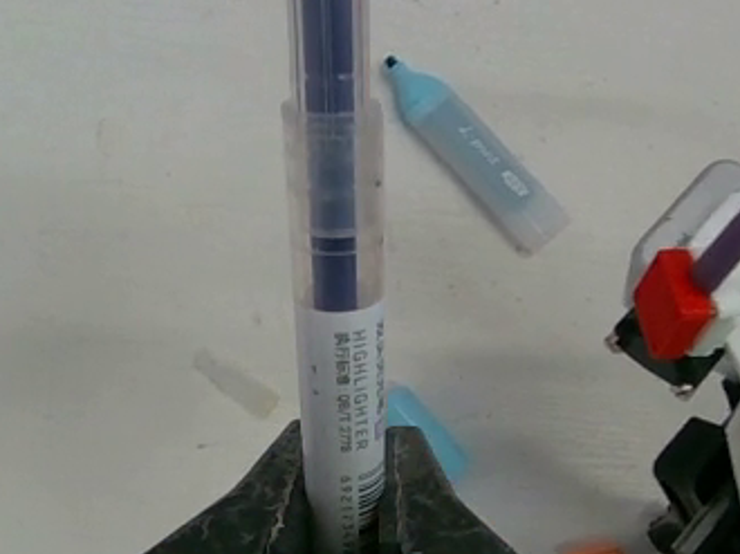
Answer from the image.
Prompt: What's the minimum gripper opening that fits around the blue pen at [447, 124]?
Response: 23 mm

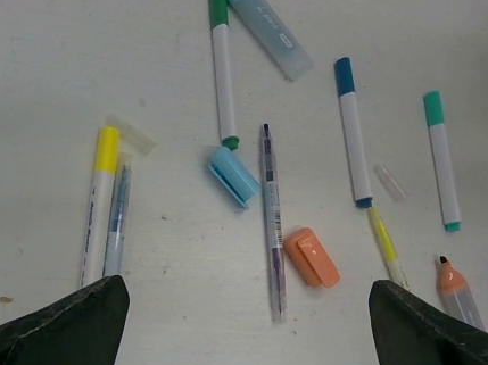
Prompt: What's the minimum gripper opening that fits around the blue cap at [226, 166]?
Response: 20 mm

